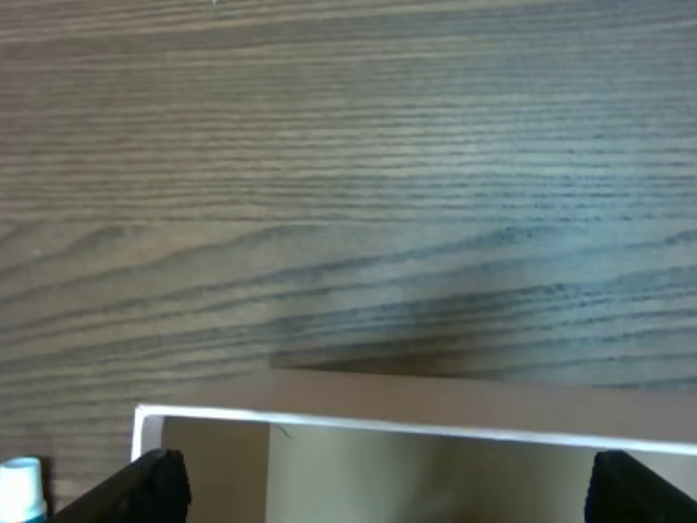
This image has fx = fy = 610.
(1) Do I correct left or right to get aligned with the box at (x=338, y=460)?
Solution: left
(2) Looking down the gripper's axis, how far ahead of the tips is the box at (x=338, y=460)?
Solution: roughly 12.7cm
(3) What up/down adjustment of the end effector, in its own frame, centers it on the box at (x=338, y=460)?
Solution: 11.1cm down
